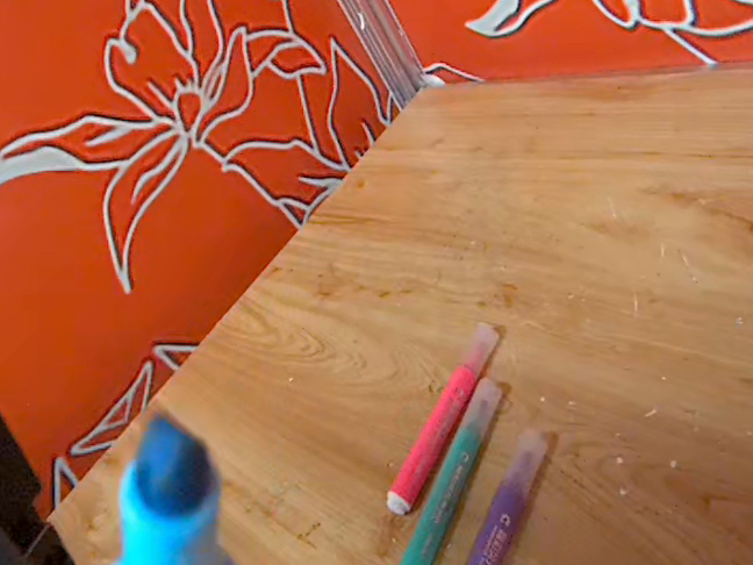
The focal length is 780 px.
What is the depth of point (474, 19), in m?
0.815
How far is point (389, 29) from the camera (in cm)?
90.5
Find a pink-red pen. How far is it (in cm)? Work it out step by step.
Location: (440, 423)
Edges: (394, 514), (492, 326)
Apparent size = sqrt((492 - 394)^2 + (514 - 326)^2) = 212 px
Physical size ≈ 13.8 cm
Depth = focal length * physical size / apparent size = 780 * 13.8 / 212 = 50.8 cm
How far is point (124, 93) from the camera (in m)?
0.762
